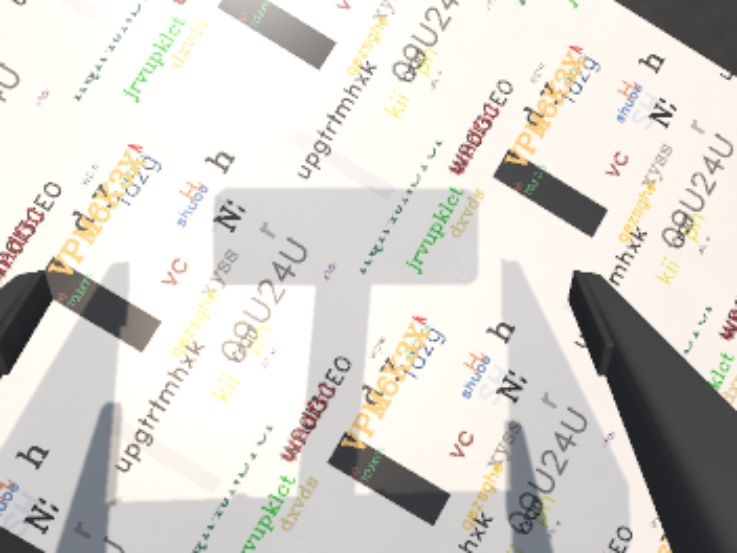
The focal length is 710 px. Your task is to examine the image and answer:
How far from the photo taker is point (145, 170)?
0.19 m

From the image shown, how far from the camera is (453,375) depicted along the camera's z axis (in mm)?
198

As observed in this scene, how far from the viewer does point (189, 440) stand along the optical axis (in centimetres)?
18.9

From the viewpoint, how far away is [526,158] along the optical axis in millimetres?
201

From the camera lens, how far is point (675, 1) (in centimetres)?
20.7

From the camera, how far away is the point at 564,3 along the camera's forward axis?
0.20m

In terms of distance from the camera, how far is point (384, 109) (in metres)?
0.20

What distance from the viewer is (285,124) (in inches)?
7.59

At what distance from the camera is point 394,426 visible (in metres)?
0.20
